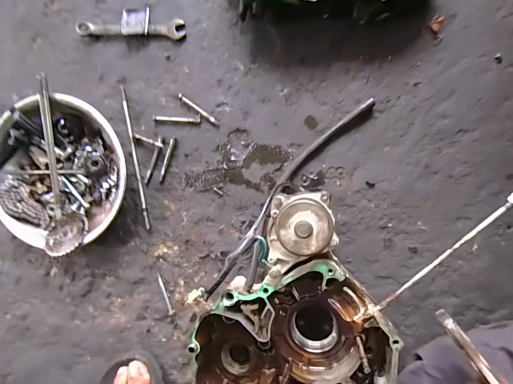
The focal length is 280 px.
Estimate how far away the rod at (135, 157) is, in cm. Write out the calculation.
Edge pixels: (122, 84), (148, 230)
Physical span across the view ≈ 21.3 cm
Span in pixels = √((148 − 122)² + (230 − 84)²) = 148 px
Depth = focal length × physical span / span in pixels = 280 × 21.3 / 148 = 40.3 cm
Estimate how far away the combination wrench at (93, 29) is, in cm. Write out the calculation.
Edge pixels: (75, 29), (185, 29)
Physical span across the view ≈ 15.4 cm
Span in pixels = 185 − 75 = 110 px
Depth = focal length × physical span / span in pixels = 280 × 15.4 / 110 = 39.2 cm
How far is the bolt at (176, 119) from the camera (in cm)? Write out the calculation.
Edge pixels: (152, 119), (200, 120)
Physical span across the view ≈ 6.6 cm
Span in pixels = √((200 − 152)² + (120 − 119)²) = 48 px
Depth = focal length × physical span / span in pixels = 280 × 6.6 / 48 = 38.5 cm
